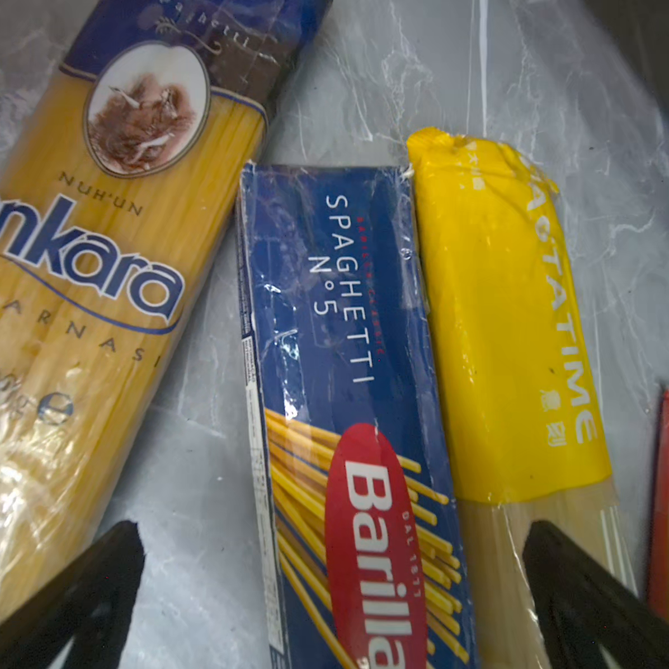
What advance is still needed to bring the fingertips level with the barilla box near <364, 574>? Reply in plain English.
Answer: Along the gripper's pointing direction, the barilla box near <364, 574> lies ahead of the fingertips by 1.1cm.
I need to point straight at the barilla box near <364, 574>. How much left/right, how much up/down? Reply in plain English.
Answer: In the wrist camera view, aligning the jaws with the barilla box near <364, 574> takes a move of 1.0cm right and 3.3cm down.
